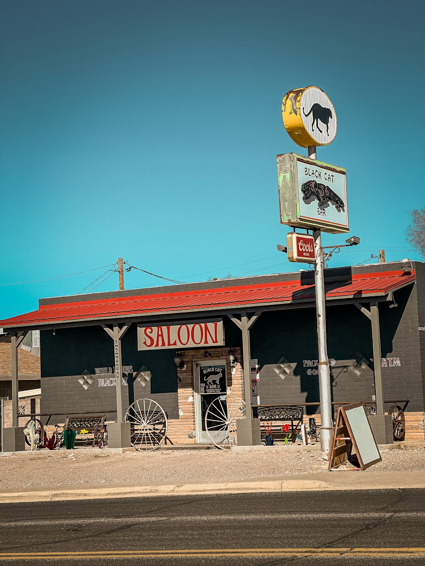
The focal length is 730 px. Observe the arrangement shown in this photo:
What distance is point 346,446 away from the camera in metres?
14.2

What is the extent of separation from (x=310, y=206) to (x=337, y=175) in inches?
59.2

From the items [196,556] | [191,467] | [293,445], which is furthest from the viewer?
[293,445]

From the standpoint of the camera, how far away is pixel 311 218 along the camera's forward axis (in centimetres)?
1647

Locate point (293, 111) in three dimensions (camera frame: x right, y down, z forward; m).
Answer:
(1.82, -3.86, 16.30)

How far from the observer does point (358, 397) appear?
19.2 m

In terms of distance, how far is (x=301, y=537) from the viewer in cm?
791

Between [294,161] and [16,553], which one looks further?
[294,161]

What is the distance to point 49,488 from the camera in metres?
14.0

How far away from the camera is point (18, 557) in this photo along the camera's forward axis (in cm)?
782

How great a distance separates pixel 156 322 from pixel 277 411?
4.17m

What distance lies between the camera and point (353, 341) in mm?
19469

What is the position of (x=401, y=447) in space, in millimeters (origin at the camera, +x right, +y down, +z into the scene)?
(4426, 3855, 17000)

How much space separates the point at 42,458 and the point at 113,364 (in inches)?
158

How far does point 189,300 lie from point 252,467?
7.10m

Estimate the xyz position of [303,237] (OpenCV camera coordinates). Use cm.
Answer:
(203, -101, 1625)

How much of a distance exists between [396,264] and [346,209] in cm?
268

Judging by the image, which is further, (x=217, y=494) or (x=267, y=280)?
(x=267, y=280)

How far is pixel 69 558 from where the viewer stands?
7.64m

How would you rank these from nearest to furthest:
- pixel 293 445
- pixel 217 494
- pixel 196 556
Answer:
pixel 196 556
pixel 217 494
pixel 293 445

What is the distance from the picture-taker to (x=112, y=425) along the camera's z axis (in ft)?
64.4

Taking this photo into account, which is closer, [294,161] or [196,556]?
[196,556]

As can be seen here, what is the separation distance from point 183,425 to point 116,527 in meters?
12.0
